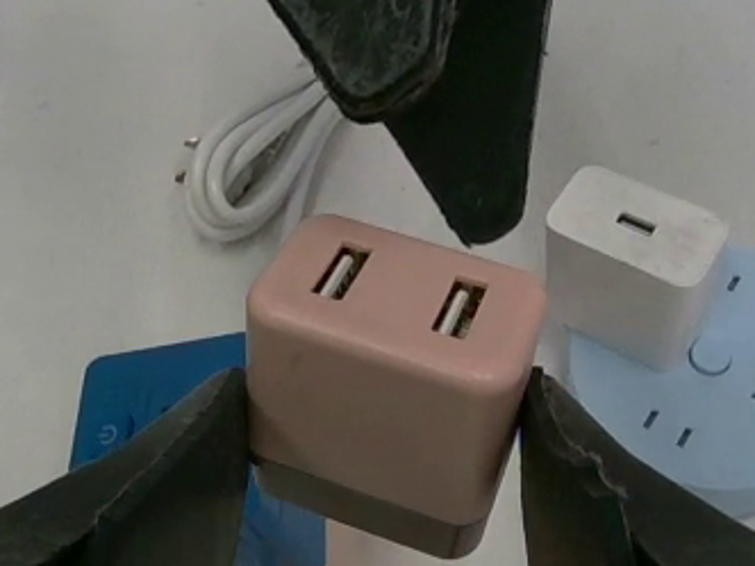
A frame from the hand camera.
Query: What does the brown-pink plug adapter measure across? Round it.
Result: about 4 centimetres
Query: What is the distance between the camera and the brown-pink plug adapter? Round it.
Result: about 12 centimetres
